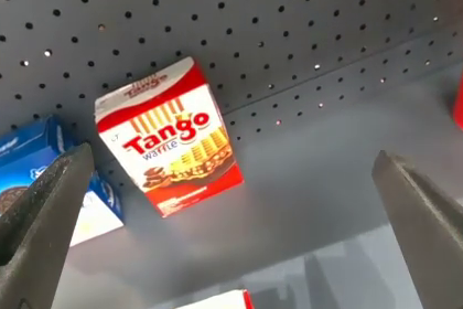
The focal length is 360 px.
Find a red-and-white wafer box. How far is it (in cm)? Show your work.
Position in the image: (171, 138)
Edges: (120, 163), (220, 117)
Size in pixels = sqrt((220 - 120)**2 + (163 - 117)**2) = 110 px
True size ~ 10.3 cm
Distance = focal length * true size / size in pixels = 360 * 10.3 / 110 = 33.7 cm
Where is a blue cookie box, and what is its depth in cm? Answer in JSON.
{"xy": [15, 177], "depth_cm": 33.2}
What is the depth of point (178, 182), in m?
0.378
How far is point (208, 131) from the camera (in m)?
0.343
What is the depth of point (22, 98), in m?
0.336
